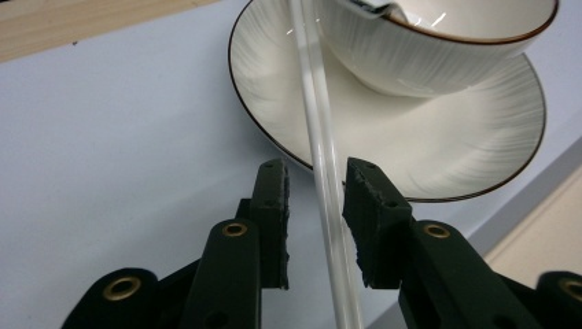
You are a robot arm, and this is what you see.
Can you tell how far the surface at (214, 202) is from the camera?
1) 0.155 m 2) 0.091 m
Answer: 1
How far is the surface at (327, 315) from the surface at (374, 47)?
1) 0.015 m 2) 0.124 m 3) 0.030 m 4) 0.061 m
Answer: 2
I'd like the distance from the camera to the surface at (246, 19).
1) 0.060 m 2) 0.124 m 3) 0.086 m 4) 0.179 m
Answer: 4
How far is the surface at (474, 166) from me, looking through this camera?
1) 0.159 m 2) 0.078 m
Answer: 1
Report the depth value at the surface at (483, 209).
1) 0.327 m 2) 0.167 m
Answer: 2
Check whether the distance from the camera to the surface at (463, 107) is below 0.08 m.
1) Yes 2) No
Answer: 2
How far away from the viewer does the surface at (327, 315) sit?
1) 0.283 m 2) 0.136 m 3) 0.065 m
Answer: 2
